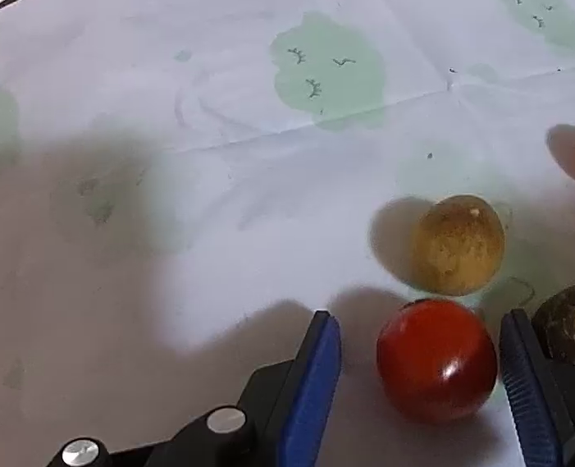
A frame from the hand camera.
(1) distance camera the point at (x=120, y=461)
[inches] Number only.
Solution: 3
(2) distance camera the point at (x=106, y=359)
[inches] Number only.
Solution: 5
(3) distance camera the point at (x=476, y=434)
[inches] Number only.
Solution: 4
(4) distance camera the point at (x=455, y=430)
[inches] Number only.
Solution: 4
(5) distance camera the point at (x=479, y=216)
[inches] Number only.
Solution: 5
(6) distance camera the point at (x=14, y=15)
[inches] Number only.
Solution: 9
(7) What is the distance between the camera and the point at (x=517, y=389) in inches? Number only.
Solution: 4
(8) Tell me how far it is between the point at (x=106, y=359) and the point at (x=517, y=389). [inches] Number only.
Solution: 4
